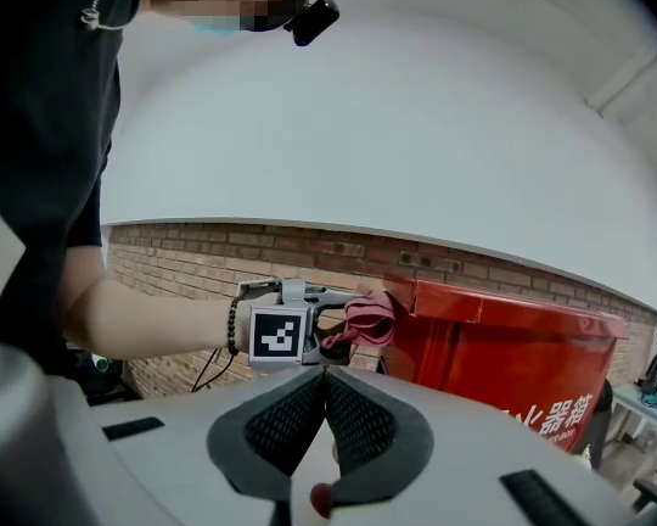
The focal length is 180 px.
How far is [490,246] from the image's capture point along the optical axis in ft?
1.482

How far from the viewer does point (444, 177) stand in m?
0.492

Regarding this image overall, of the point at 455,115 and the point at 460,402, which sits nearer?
the point at 460,402

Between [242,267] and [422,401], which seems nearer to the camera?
[422,401]

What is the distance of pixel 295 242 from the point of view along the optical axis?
2.317 ft

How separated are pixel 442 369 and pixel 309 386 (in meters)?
0.096

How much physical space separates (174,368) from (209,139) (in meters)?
1.179

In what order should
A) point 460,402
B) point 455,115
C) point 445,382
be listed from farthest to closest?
point 455,115 > point 445,382 > point 460,402

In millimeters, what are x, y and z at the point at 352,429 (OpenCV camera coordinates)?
(12, 88, 76)

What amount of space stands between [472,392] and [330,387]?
0.115 m

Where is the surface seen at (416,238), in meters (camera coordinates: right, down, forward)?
(0.268, -0.077, 0.525)

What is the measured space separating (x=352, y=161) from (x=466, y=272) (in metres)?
0.566

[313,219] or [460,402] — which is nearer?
[460,402]

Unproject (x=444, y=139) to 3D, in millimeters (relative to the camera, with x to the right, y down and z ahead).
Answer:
(394, -425, 499)

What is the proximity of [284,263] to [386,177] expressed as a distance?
47.8 centimetres

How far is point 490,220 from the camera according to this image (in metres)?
0.456

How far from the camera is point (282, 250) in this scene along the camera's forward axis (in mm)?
712

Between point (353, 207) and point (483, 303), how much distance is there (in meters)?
0.479

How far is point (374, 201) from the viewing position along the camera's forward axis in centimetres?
52.6

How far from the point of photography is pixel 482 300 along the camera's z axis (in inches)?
3.91

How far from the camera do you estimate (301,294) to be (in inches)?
9.08

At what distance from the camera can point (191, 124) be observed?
0.711 meters

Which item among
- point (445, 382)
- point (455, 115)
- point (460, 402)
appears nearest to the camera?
point (460, 402)
